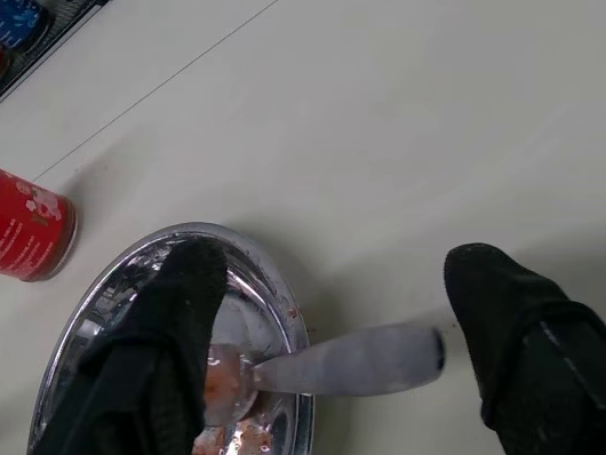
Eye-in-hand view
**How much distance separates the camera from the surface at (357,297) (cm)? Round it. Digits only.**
17

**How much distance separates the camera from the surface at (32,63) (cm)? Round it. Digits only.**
46

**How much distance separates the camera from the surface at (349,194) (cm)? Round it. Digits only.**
18

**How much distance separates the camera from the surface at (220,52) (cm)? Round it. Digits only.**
29

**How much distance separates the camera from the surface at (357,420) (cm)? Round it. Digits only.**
15

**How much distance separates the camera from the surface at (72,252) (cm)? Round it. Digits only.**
29

